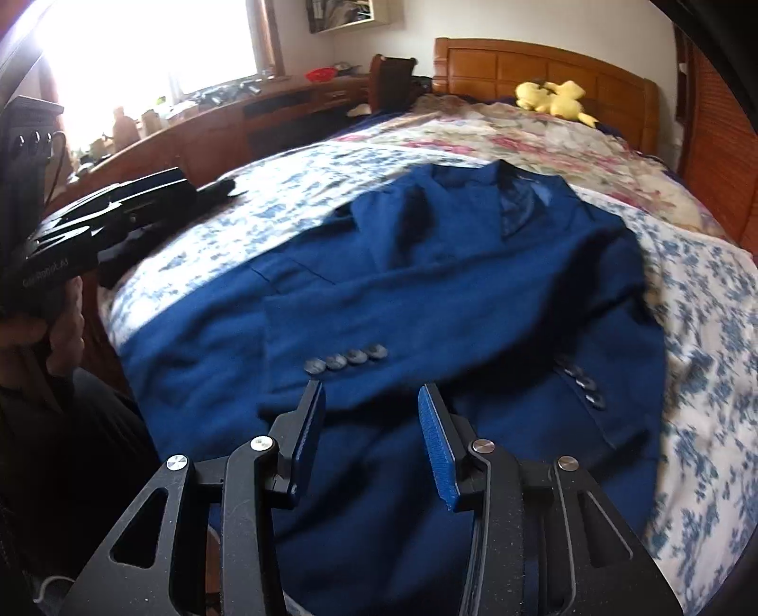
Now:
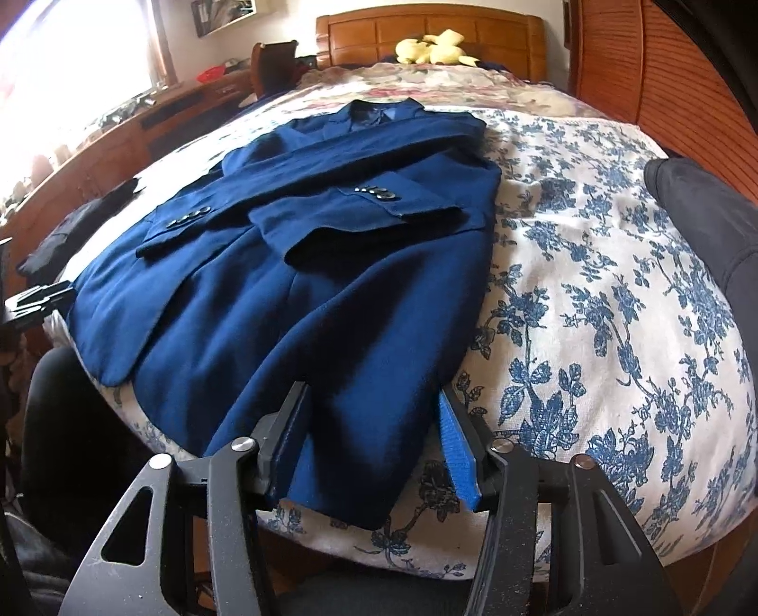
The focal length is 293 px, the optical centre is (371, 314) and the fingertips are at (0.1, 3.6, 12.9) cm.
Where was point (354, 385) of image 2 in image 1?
out of view
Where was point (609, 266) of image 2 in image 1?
[713, 479]
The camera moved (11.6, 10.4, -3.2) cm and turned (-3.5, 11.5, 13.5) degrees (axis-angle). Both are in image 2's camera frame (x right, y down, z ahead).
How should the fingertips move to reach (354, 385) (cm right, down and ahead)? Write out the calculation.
Match in image 1: out of view, so can't triangulate
Estimated depth ≈ 12.1 cm
Right of the camera = (x − centre x) × depth ÷ focal length = (354 − 371) × 12.1 ÷ 293 = -0.7 cm
Down from the camera = (y − centre y) × depth ÷ focal length = (385 − 314) × 12.1 ÷ 293 = 2.9 cm
From the fingertips = (right, down, depth) − fingertips = (-0.7, 2.9, 12.1) − (0.1, 3.6, 12.9) = (-0.8, -0.7, -0.8) cm
Between the fingers? yes
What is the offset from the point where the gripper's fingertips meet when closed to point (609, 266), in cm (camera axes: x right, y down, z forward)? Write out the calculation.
Match in image 1: (713, 479)
Lens distortion: too large to triangulate
Estimated depth ≈ 17.0 cm
Right of the camera ≈ 18.8 cm
Down from the camera ≈ -3.8 cm
From the fingertips = (right, down, depth) − fingertips = (18.8, -3.8, 17.0) − (0.1, 3.6, 12.9) = (18.7, -7.4, 4.1) cm
Between the fingers? no
